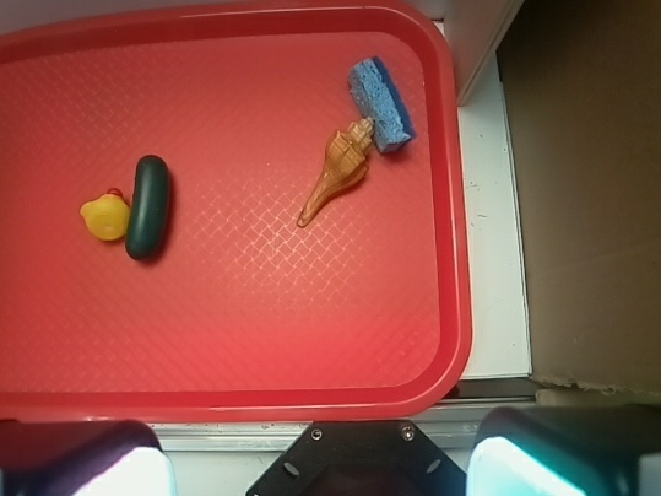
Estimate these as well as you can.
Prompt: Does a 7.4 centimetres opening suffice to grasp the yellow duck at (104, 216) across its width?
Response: yes

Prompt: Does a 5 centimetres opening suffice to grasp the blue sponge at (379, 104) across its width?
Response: yes

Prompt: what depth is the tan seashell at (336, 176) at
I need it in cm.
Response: 28.9 centimetres

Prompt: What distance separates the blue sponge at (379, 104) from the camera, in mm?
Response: 282 millimetres

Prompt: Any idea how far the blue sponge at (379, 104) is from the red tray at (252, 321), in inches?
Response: 7.0 inches

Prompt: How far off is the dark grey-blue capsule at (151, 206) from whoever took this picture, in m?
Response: 0.282 metres

